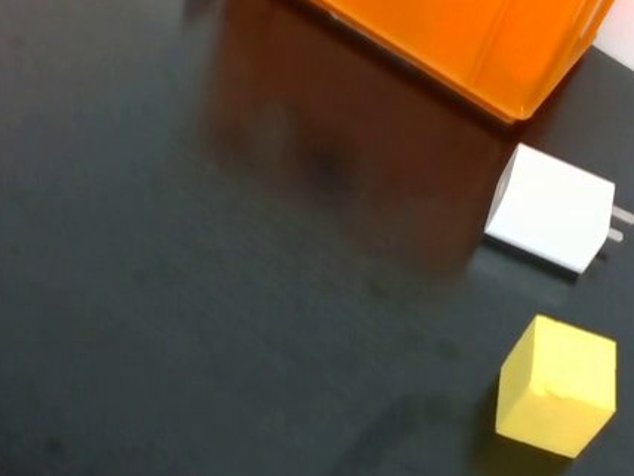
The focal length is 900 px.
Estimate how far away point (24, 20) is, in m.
0.41
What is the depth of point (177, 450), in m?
0.31
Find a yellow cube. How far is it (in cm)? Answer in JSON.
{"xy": [556, 384], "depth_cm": 33.9}
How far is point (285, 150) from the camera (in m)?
0.42
